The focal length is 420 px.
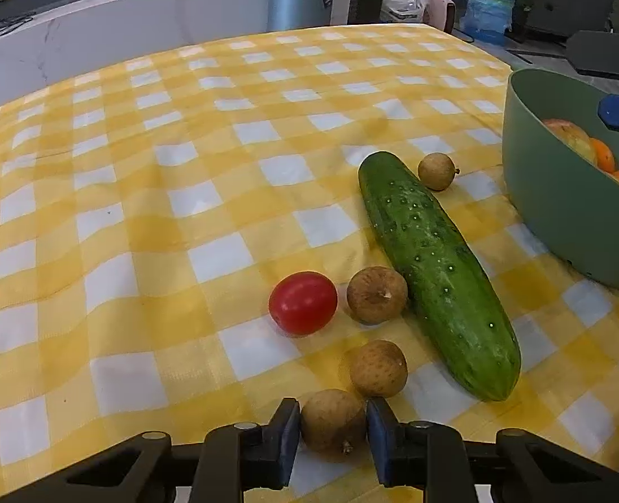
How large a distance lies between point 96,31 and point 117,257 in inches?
58.21

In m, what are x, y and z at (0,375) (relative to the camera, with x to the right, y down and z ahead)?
(-0.154, 0.054, 0.160)

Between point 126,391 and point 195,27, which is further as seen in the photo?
point 195,27

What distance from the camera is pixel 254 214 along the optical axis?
24.4 centimetres

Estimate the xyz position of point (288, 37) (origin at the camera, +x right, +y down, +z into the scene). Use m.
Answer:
(-0.030, -0.276, 0.493)

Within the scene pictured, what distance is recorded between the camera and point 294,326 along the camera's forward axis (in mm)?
182

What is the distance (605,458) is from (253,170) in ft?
0.868

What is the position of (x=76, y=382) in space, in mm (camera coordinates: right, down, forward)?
(-106, 55, 162)

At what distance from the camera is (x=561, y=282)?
224 millimetres

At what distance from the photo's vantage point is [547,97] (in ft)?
0.931

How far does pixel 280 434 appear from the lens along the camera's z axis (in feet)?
0.350

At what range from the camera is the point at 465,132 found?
339 millimetres

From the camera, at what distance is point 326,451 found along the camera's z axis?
13.8cm

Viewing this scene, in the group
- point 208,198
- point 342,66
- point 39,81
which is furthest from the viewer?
point 39,81

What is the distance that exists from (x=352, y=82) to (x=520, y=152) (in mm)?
215

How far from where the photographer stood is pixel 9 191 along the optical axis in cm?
25.7

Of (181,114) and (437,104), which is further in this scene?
(437,104)

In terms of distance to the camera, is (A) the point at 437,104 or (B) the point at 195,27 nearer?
(A) the point at 437,104

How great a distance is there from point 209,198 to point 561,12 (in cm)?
309.8

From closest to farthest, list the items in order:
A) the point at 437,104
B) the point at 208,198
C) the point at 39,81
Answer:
the point at 208,198, the point at 437,104, the point at 39,81

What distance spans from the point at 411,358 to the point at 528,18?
111.64 inches

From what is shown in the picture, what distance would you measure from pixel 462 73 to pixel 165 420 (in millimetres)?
473

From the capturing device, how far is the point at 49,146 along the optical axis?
0.982 feet
